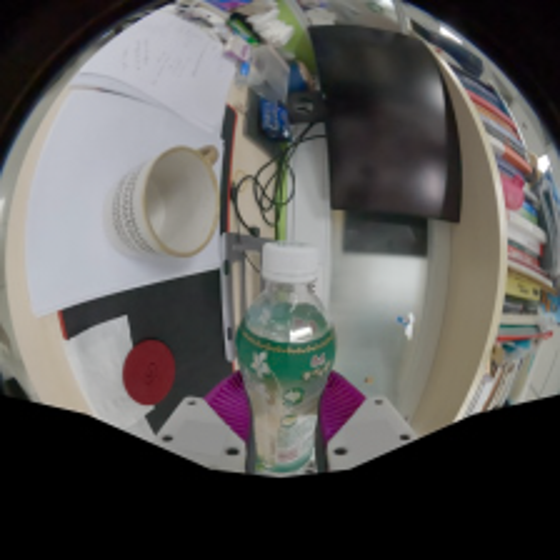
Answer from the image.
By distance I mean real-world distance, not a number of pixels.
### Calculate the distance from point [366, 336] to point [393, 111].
56.3 centimetres.

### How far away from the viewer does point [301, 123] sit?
47.6 centimetres.

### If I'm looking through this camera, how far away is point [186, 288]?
27.0 centimetres.

